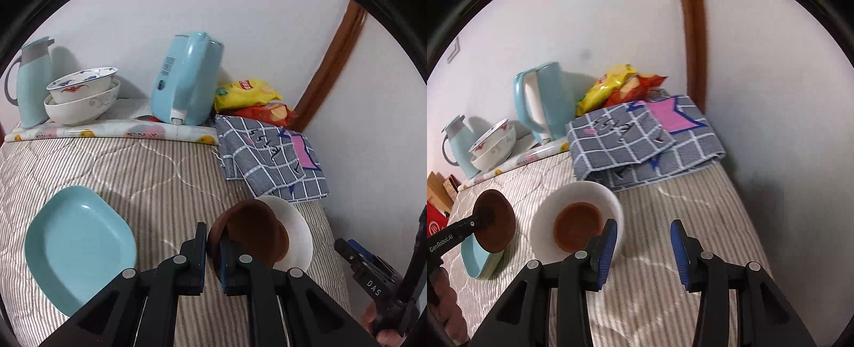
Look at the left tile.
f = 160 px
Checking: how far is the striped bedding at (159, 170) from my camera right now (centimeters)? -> 26.3
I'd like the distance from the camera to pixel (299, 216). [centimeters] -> 22.0
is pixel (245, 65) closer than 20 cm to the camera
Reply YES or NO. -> NO.
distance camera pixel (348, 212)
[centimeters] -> 35.9
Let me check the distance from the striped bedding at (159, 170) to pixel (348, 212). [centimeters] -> 51.8
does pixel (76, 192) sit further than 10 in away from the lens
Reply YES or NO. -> NO.
